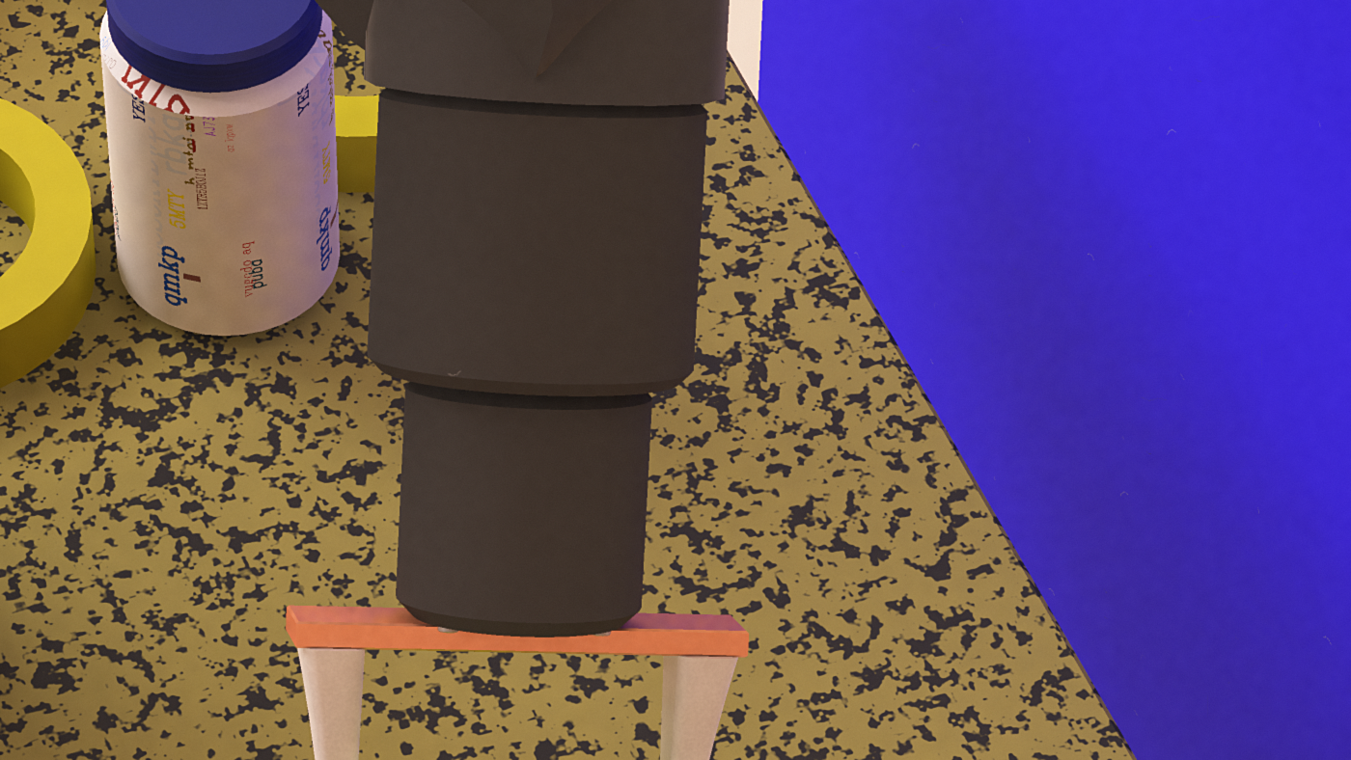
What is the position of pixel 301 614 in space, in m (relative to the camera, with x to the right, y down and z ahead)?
(-0.083, 0.052, 1.214)

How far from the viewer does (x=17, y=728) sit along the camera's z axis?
4.918ft

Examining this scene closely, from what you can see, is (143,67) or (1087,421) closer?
(143,67)

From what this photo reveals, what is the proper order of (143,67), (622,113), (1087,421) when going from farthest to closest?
(1087,421), (143,67), (622,113)

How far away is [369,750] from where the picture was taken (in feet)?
4.910

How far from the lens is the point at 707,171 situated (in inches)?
64.79

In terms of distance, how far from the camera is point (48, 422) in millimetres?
1573

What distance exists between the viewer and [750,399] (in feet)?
5.200

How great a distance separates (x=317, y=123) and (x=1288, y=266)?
32.4cm

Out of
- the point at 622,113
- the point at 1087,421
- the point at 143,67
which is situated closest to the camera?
the point at 622,113

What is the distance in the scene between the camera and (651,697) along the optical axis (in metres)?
1.511

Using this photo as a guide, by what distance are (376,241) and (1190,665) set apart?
2.349 ft

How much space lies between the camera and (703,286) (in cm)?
161.4

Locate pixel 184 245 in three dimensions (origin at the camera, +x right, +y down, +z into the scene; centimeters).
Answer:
(-14.0, -3.8, 156.2)

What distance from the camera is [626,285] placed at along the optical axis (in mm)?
1184

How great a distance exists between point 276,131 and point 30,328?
10.0 centimetres

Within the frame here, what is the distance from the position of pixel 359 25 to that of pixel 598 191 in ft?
0.236

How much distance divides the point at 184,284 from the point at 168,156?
52mm

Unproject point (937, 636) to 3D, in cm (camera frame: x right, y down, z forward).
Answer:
(7.3, 7.2, 152.8)

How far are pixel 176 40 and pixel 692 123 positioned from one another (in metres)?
0.350

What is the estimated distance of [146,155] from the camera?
1542mm

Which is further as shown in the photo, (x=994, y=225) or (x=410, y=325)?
(x=994, y=225)

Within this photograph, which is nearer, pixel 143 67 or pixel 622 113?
pixel 622 113
